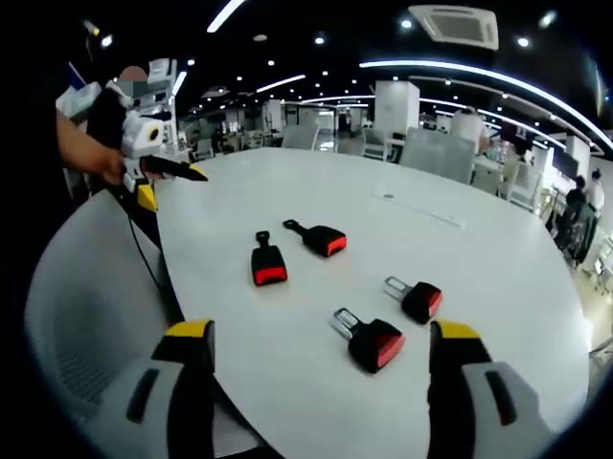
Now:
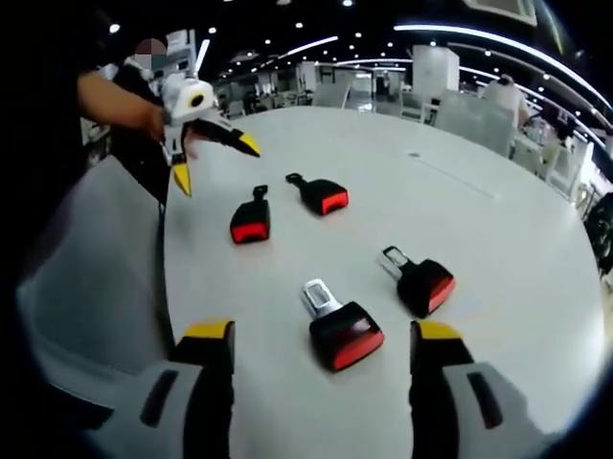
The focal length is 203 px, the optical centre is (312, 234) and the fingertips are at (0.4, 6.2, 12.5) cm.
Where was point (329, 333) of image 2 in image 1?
[366, 342]
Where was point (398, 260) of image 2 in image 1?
[398, 286]
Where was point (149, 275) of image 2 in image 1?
[164, 320]
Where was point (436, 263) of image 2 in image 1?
[426, 283]
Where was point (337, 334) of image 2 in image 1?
[372, 343]
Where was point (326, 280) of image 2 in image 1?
[346, 308]
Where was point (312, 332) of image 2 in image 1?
[350, 346]
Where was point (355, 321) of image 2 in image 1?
[383, 331]
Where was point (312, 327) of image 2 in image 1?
[352, 341]
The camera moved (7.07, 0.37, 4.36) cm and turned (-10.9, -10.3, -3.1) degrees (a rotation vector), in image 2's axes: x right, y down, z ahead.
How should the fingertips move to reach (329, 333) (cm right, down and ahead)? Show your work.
In image 1: (366, 342)
Lens distortion: too large to triangulate
Depth ≈ 14.2 cm
Right of the camera ≈ 1.3 cm
Down from the camera ≈ 7.6 cm
Offset = (right, down, depth) − fingertips = (1.3, 7.6, 14.2) − (0.4, 6.2, 12.5) = (0.9, 1.4, 1.7) cm
Between the fingers? no
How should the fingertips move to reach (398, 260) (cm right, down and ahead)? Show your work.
In image 1: (398, 286)
Lens distortion: small
With the camera's turn undone = (398, 286) rotated by (10.9, 10.3, 3.1) degrees = (439, 255)
Shift in x = 439 − 398 = 41 px
Pixels from centre = 439 − 312 = 127 px
Depth = (focal length × move right − pixels from centre × move ahead) / shift = (203 × 7.07 − 127 × 4.36) / 41 = (1435.21 − 553.72) / 41 = 881.49 / 41 = 21.5 cm
Right of the camera ≈ 9.8 cm
Down from the camera ≈ 3.0 cm
Offset = (right, down, depth) − fingertips = (9.8, 3.0, 21.5) − (0.4, 6.2, 12.5) = (9.4, -3.2, 9.0) cm
Between the fingers? no
